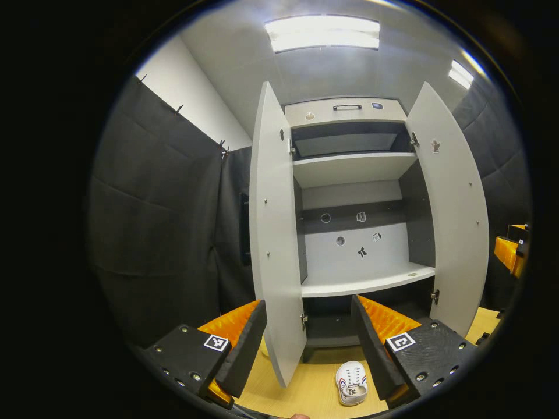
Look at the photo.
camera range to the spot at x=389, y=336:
2.8 in
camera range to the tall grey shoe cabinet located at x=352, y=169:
23.7 in
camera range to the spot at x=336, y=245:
27.4 in
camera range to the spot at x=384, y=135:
23.8 in
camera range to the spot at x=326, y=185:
29.4 in
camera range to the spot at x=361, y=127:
22.6 in
